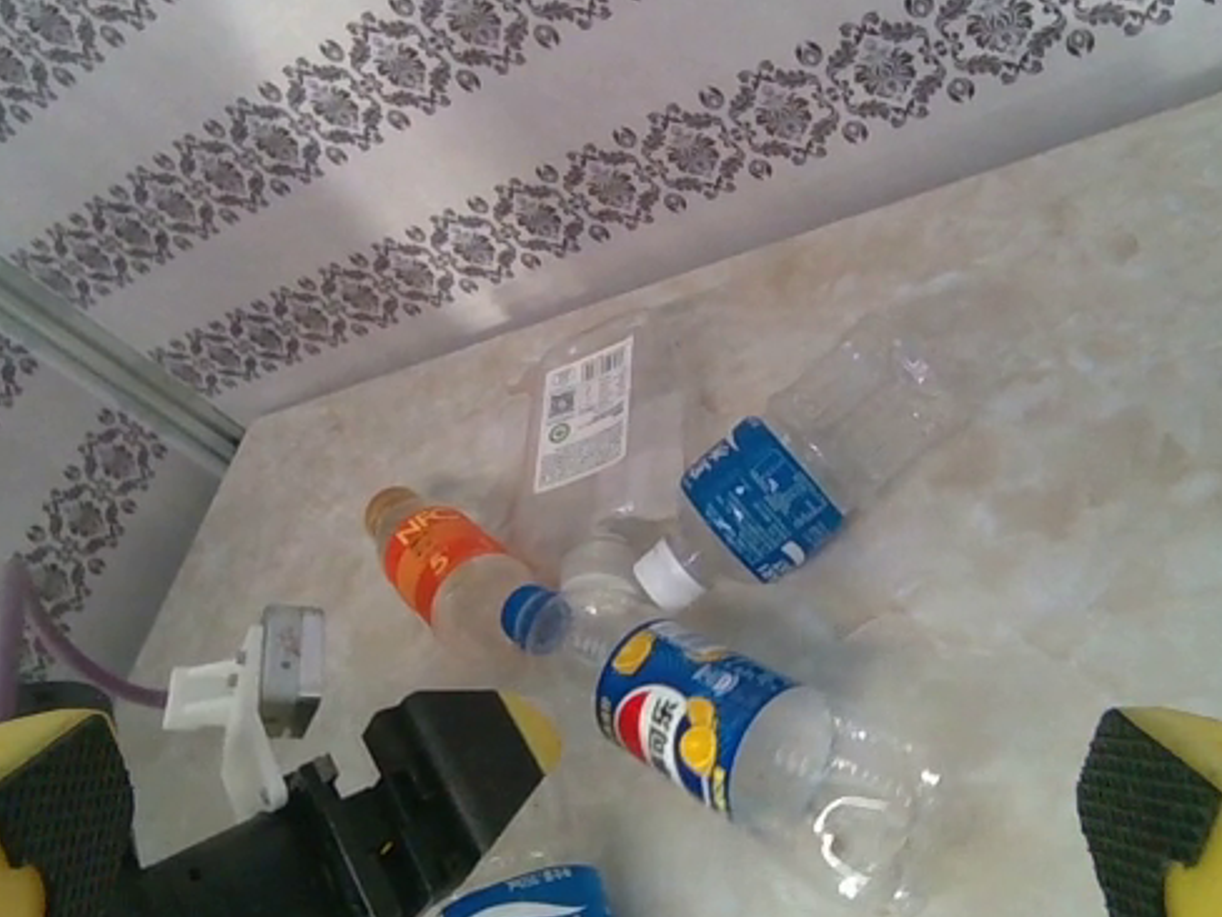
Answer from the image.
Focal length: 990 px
- the blue-labelled bottle at pixel x=915, y=369 estimated length: 9 inches.
- the blue-labelled bottle at pixel x=915, y=369 distance from the orange-label bottle at pixel x=436, y=539: 10 inches.
- lens-to-orange-label bottle at pixel x=436, y=539 distance: 21 inches.
- measured depth of the blue-labelled bottle at pixel x=915, y=369: 19 inches.
